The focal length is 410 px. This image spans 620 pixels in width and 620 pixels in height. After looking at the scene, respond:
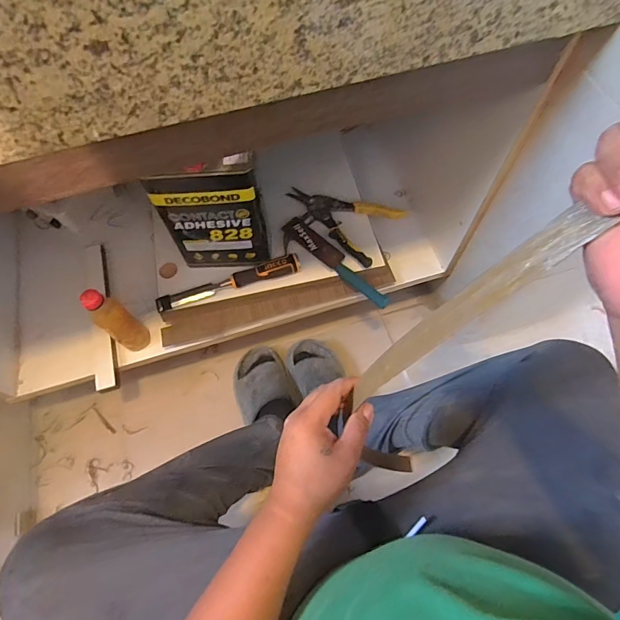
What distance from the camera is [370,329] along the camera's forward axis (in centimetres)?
97.1

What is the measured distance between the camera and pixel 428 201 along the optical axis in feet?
2.87

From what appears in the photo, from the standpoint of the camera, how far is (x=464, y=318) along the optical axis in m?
0.31

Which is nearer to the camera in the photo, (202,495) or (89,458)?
(202,495)

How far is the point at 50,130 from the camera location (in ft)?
1.01

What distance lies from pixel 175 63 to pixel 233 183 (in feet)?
1.03

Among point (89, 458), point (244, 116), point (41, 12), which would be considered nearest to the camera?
point (41, 12)

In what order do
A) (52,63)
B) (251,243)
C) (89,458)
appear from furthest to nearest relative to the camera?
1. (89,458)
2. (251,243)
3. (52,63)

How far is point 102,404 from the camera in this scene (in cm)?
87.4

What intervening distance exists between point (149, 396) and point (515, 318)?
802 millimetres

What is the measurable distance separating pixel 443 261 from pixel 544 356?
1.149 feet

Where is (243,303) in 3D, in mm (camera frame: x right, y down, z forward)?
(-126, -11, 779)

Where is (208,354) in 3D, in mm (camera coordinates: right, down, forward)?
(-227, 99, 914)

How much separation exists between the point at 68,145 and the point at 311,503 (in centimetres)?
35.9

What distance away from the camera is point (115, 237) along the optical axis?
35.78 inches

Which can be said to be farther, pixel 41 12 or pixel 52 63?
pixel 52 63

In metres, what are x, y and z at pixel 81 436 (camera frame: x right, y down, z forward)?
(-0.478, 0.265, 0.852)

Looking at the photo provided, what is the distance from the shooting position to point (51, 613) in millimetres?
401

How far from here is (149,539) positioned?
44.4cm

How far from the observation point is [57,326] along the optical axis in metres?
0.79

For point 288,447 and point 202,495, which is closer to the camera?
point 288,447

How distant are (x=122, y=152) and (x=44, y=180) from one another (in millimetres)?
76

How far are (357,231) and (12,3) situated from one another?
0.64m
